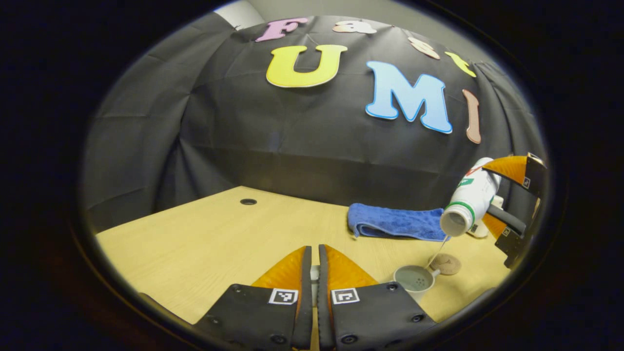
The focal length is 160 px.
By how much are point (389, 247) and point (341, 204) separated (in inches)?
14.21

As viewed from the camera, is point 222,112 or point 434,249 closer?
point 434,249

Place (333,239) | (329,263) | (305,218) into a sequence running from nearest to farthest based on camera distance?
(329,263) → (333,239) → (305,218)

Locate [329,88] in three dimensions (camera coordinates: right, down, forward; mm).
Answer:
(60, -446, 579)

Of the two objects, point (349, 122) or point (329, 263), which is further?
point (349, 122)

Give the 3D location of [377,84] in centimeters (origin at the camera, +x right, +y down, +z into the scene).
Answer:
(27.3, -47.8, 53.8)

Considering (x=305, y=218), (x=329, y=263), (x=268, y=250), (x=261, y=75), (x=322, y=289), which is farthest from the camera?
(x=261, y=75)

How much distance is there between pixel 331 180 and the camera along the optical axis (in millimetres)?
662

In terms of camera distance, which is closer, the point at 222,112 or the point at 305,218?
the point at 305,218

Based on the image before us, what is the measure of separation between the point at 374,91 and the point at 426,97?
0.875 ft

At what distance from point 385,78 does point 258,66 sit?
62.5cm

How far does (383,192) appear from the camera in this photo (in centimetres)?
63.0

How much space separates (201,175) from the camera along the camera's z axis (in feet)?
2.239

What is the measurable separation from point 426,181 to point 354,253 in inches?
20.48

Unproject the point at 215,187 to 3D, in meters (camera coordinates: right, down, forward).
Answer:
(-0.547, 0.053, 0.741)

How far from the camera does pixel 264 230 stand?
37.2cm

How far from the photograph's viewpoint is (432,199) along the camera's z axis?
23.16 inches

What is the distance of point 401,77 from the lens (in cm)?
50.4

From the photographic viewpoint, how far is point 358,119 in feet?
1.927

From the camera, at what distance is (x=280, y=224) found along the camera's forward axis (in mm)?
419

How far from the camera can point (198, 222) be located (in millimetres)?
321

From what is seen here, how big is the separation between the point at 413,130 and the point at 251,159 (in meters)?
0.751

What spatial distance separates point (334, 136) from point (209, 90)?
0.746 meters
